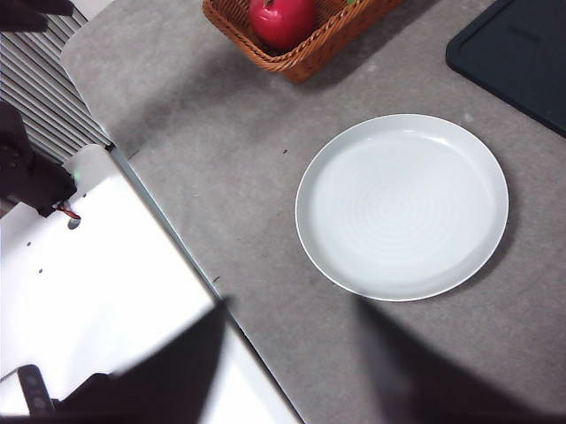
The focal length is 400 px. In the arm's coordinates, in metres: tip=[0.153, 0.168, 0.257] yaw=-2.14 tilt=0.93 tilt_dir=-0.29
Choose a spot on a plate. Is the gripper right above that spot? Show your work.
Plate: at (401, 205)
Where the gripper would land: (391, 384)
Offset right in the picture ≈ 0.029 m
Offset up in the picture ≈ 0.153 m
Picture right, in the arm's axes = (cos(yaw), sin(yaw)) = (cos(-2.14), sin(-2.14)) = (-0.539, -0.842)
Picture up, in the arm's axes = (-sin(yaw), cos(yaw)) = (0.842, -0.539)
Move = offset right · picture right + offset up · picture up = 0.029 · (-0.539, -0.842) + 0.153 · (0.842, -0.539) = (0.113, -0.107) m
Goal = tip + move = (0.153, 0.168) + (0.113, -0.107) = (0.266, 0.061) m
Length of the move = √(0.113² + (-0.107)²) = 0.156 m
Lined up (within 0.02 m)? 0.156 ≥ 0.02, so no
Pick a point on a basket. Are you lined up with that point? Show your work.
Basket: at (340, 21)
Where the gripper would land: (391, 384)
Offset right in the picture ≈ -0.002 m
Offset up in the picture ≈ 0.335 m
Picture right, in the arm's axes = (cos(yaw), sin(yaw)) = (cos(-2.14), sin(-2.14)) = (-0.539, -0.842)
Picture up, in the arm's axes = (-sin(yaw), cos(yaw)) = (0.842, -0.539)
Move = offset right · picture right + offset up · picture up = -0.002 · (-0.539, -0.842) + 0.335 · (0.842, -0.539) = (0.283, -0.179) m
Goal = tip + move = (0.153, 0.168) + (0.283, -0.179) = (0.436, -0.011) m
Length of the move = √(0.283² + (-0.179)²) = 0.335 m
Lined up (within 0.02 m)? 0.335 ≥ 0.02, so no
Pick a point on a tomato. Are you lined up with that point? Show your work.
Tomato: at (281, 22)
Where the gripper would land: (391, 384)
Offset right in the picture ≈ -0.066 m
Offset up in the picture ≈ 0.361 m
Picture right, in the arm's axes = (cos(yaw), sin(yaw)) = (cos(-2.14), sin(-2.14)) = (-0.539, -0.842)
Picture up, in the arm's axes = (-sin(yaw), cos(yaw)) = (0.842, -0.539)
Move = offset right · picture right + offset up · picture up = -0.066 · (-0.539, -0.842) + 0.361 · (0.842, -0.539) = (0.340, -0.139) m
Goal = tip + move = (0.153, 0.168) + (0.340, -0.139) = (0.493, 0.029) m
Length of the move = √(0.340² + (-0.139)²) = 0.367 m
Lined up (within 0.02 m)? 0.367 ≥ 0.02, so no
